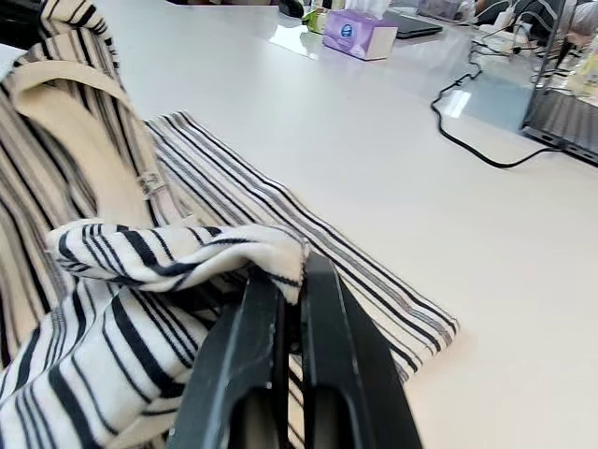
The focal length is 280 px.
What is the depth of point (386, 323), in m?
0.182
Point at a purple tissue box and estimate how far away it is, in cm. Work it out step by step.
Position in the image: (361, 33)
Endpoints: (325, 25), (391, 45)
Size in pixels = sqrt((391 - 325)^2 + (45 - 25)^2) = 69 px
Physical size: about 15.1 cm
Distance from the camera = focal length * physical size / size in pixels = 280 * 15.1 / 69 = 61.3 cm
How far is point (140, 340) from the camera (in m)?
0.084
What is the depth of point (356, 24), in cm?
58.6
